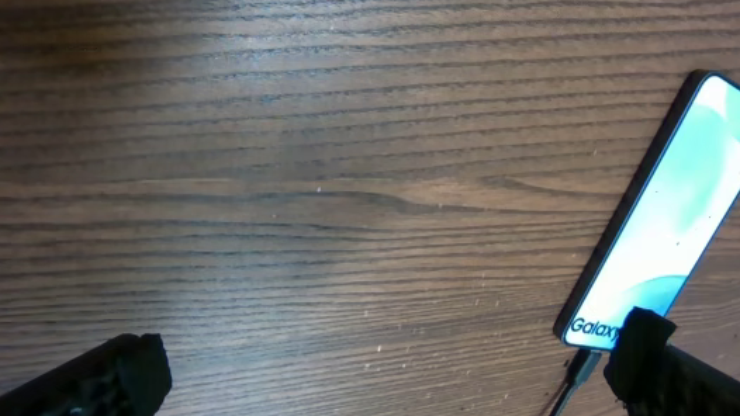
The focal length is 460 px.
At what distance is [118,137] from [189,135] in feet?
0.069

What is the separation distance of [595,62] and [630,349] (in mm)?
153

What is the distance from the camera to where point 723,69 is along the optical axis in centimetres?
22.5

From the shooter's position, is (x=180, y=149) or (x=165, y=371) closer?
(x=165, y=371)

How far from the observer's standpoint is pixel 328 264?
0.620 ft

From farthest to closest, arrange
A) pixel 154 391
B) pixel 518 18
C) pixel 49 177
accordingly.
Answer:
pixel 518 18, pixel 49 177, pixel 154 391

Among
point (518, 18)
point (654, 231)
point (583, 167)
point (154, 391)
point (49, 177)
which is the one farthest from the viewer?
point (654, 231)

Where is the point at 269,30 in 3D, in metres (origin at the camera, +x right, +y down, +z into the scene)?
(-0.033, -0.058, 0.147)

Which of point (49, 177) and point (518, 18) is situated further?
point (518, 18)

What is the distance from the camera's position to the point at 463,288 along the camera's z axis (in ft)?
0.722

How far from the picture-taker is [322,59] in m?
0.157

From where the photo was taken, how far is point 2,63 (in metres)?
0.127

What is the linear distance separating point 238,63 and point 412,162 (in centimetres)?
7.6

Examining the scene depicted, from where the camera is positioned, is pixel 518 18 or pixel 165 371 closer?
pixel 165 371

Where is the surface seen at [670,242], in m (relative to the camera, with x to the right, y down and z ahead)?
(0.166, 0.019, 0.249)

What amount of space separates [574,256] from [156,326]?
200mm

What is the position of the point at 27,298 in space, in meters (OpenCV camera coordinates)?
(-0.115, 0.031, 0.154)

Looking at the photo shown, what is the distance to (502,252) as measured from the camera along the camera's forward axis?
0.722ft

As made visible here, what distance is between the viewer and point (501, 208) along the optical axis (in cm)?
20.9

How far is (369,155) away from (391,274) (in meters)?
0.057

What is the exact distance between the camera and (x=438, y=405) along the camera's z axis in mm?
246

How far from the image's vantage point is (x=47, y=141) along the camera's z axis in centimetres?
13.8

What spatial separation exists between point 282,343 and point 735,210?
0.275 m
